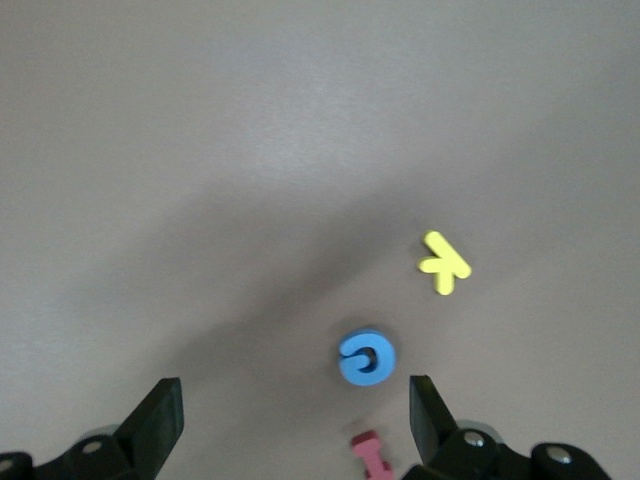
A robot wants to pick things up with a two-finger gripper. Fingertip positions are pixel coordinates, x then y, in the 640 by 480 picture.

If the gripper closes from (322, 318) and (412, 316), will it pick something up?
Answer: No

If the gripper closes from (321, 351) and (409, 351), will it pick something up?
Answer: Yes

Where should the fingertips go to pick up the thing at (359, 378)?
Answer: [[322, 372], [408, 339]]

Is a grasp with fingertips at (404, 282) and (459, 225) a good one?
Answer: Yes

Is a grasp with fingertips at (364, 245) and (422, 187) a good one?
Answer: No

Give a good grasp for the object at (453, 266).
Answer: [[406, 284], [472, 239]]

